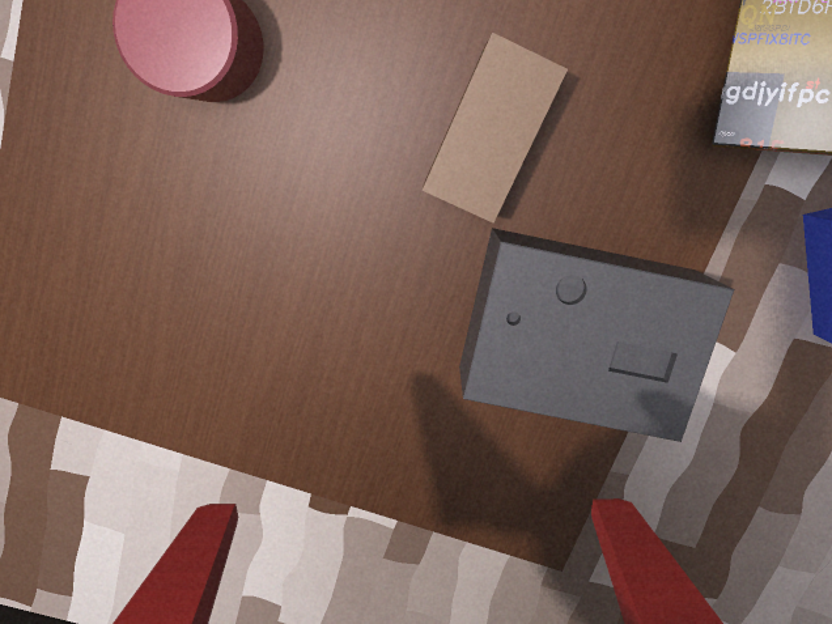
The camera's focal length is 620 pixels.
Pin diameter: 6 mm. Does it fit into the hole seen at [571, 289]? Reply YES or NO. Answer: YES
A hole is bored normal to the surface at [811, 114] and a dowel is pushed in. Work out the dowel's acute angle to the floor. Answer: 66 degrees
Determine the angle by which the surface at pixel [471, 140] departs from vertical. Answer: 90 degrees
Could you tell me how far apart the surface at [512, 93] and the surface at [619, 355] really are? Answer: 99 mm
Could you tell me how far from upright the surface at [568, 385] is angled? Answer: 90 degrees
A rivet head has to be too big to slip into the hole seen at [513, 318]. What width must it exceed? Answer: 5 mm
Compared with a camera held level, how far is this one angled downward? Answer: 74 degrees
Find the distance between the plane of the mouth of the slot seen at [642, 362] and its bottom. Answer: 4 mm
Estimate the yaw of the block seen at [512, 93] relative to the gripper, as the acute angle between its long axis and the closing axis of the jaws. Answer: 65 degrees
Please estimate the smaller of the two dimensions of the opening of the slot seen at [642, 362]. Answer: 11 mm
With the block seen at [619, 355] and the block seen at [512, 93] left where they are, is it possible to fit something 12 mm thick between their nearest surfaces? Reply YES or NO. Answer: NO
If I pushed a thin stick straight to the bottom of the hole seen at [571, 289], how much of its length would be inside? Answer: 4 mm
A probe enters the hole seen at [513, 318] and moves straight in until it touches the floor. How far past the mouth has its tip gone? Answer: 4 mm
